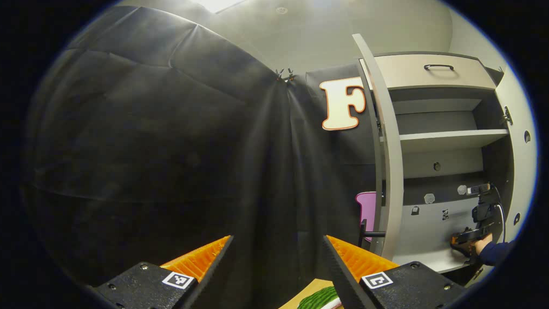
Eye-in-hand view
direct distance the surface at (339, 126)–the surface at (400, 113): 31.1 cm
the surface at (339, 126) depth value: 79.1 cm
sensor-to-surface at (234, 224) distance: 49.8 cm
